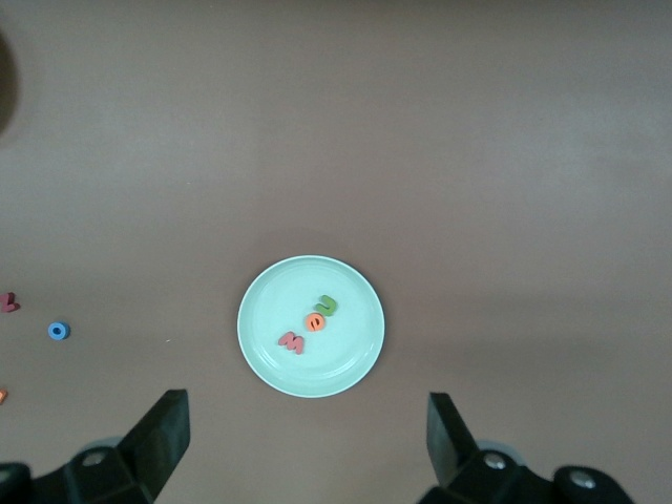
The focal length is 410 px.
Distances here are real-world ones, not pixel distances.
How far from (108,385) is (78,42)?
471mm

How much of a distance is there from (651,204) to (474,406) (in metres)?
0.37

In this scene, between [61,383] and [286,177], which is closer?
[286,177]

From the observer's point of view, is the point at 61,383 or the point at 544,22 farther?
the point at 61,383

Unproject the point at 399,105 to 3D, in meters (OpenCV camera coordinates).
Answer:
(0.081, -0.196, 0.536)

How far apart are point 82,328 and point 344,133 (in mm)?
458

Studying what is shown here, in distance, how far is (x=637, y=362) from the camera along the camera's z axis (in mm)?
579

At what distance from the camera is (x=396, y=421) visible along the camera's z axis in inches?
23.20

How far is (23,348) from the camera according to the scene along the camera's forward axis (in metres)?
0.58

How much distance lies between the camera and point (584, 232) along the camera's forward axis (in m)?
0.56

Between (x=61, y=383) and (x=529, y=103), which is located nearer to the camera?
(x=529, y=103)

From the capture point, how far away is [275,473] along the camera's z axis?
599mm

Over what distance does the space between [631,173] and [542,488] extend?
0.59 metres

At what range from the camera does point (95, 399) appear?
58.5 cm

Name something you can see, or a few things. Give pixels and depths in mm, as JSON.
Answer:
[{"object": "green plate", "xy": [263, 315], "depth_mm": 564}]

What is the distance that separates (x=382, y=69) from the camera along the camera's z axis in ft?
1.74

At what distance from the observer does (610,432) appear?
0.59 meters

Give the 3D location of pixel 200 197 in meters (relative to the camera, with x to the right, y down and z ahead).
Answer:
(-0.188, -0.076, 0.550)
